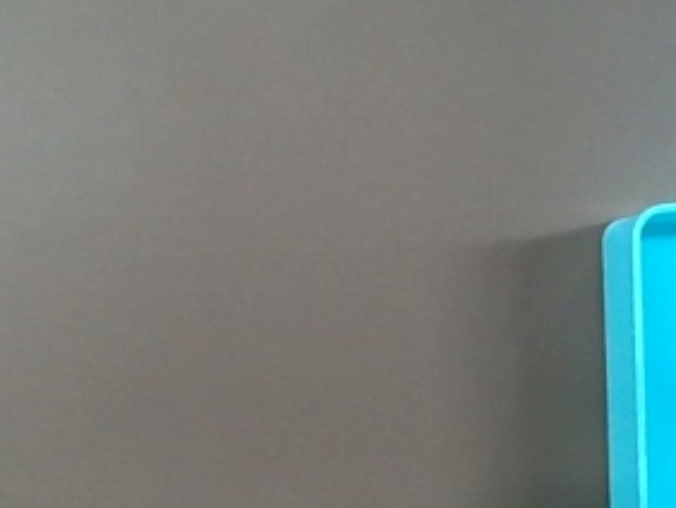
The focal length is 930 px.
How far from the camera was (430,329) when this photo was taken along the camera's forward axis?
55.2cm

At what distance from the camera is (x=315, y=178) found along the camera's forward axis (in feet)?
1.80

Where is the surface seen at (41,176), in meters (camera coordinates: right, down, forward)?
(-0.177, -0.046, 0.555)

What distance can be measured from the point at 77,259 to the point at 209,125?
113 millimetres

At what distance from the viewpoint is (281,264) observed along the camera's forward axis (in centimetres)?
55.3

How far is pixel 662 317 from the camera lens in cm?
54.8

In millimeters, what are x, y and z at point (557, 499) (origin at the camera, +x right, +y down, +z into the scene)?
(132, 149, 554)

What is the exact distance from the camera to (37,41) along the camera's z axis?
0.55 m

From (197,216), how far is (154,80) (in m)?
0.08

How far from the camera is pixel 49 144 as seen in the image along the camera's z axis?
55.4cm

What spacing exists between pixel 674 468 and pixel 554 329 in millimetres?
112

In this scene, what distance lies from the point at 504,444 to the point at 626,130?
0.20m

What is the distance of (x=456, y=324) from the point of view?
0.55 m

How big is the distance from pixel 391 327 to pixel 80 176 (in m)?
0.21

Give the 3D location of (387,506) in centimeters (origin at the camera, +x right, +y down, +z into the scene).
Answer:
(3.0, 15.5, 55.8)

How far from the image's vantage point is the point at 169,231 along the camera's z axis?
554 millimetres

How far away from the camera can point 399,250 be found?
0.55m

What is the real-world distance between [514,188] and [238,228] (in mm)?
163
